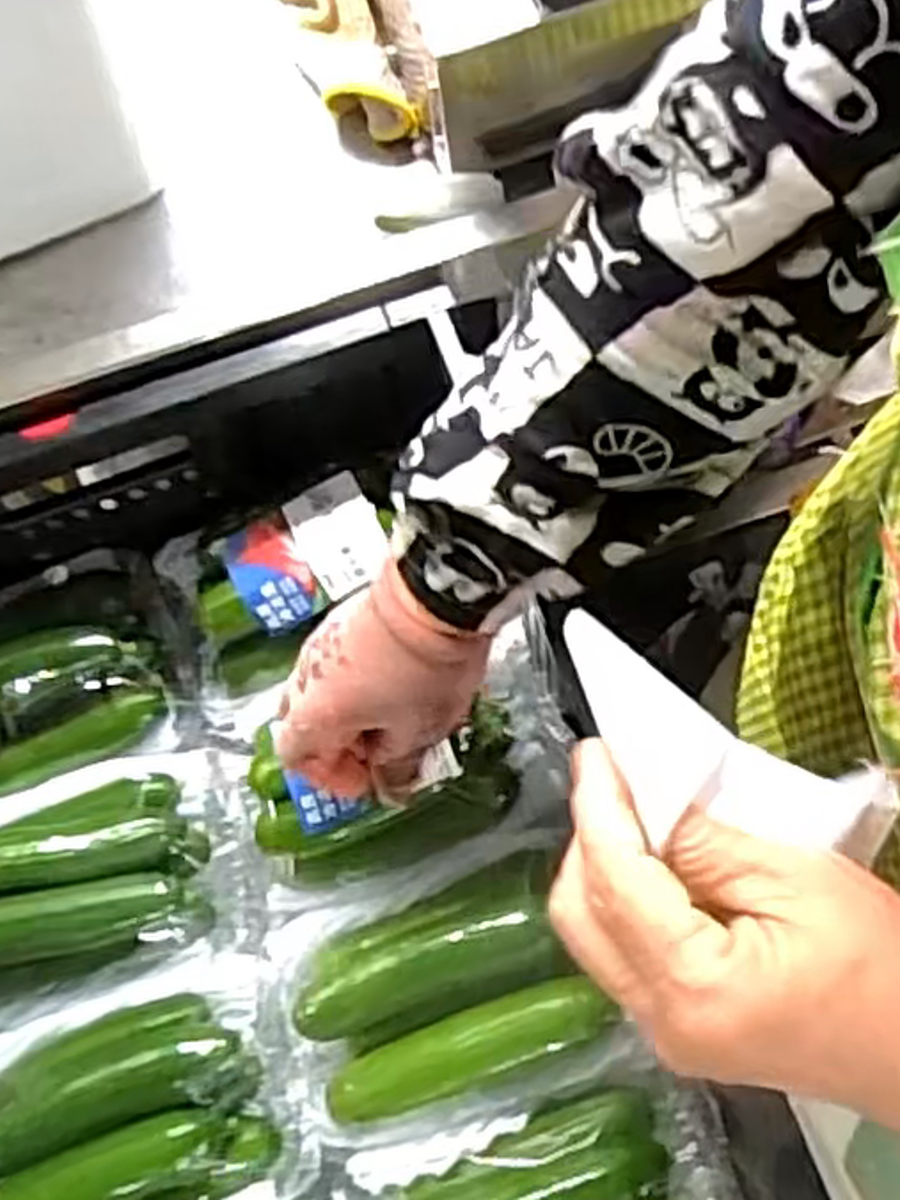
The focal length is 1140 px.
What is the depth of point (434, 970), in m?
0.513
